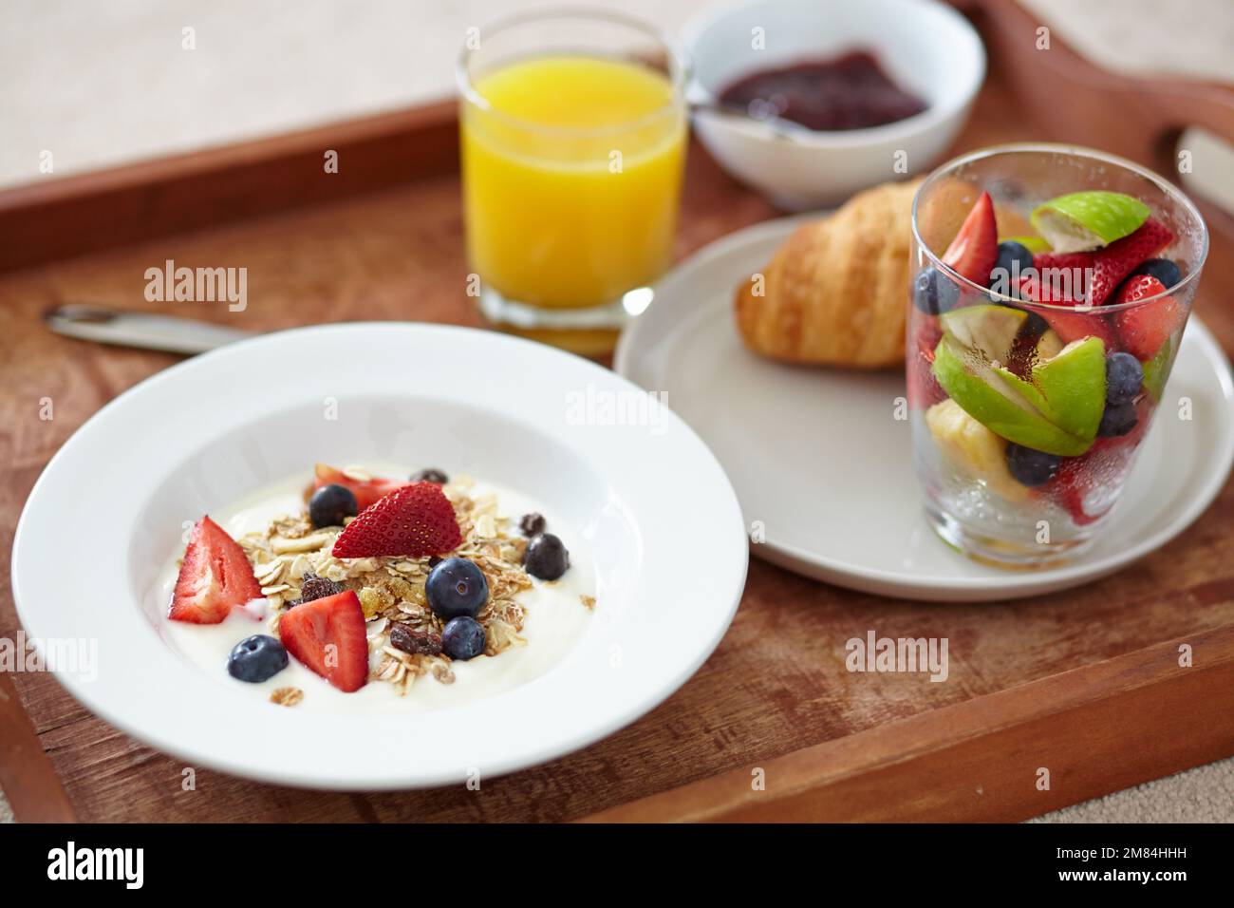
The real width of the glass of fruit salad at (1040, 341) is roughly 77 mm.
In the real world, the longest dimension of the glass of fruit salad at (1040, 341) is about 124 mm.
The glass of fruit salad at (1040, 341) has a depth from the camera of 598 mm.
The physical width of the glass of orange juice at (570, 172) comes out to 74 mm.
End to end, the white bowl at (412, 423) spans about 209 mm.
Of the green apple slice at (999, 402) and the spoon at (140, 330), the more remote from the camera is the spoon.
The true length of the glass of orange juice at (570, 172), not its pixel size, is 116 mm.
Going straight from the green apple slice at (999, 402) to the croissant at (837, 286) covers 119 mm.
